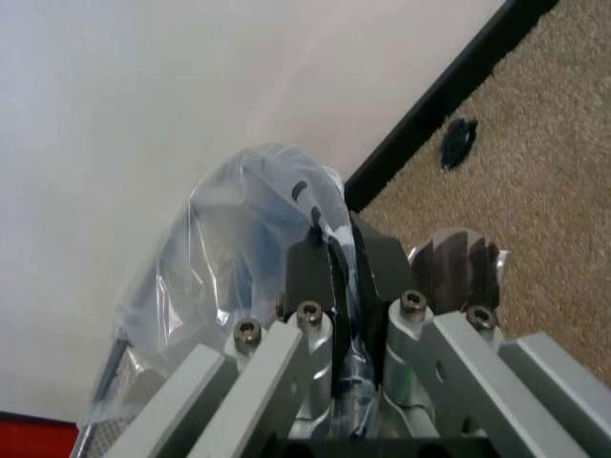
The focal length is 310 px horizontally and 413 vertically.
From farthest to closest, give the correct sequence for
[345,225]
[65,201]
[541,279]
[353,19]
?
[65,201] → [353,19] → [541,279] → [345,225]

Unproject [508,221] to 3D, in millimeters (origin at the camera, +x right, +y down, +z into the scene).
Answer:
(228, -8, 341)

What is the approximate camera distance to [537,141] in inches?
13.53

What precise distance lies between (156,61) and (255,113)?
120 mm

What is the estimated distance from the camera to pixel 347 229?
118mm

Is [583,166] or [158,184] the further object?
[158,184]

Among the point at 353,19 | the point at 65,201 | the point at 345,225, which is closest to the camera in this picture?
the point at 345,225

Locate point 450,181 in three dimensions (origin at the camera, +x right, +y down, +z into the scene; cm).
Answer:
(19.3, -4.9, 40.4)

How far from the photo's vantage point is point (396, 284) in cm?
10.0

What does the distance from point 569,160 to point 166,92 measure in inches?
17.55

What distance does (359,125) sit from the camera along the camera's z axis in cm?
43.2

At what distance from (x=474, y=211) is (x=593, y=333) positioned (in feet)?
0.465

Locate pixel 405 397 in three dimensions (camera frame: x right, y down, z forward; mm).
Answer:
(32, 39, 97)

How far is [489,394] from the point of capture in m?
0.062

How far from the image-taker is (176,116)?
15.14 inches

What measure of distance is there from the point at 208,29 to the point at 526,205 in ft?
1.232

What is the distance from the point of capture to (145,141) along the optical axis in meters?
0.395

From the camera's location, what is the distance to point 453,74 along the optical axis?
1.326 feet

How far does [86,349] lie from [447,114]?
71.3cm

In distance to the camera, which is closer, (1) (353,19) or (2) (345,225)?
(2) (345,225)

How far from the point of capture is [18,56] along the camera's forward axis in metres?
0.323

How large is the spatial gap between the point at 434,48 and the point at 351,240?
14.14 inches

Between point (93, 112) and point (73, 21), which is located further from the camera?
point (93, 112)
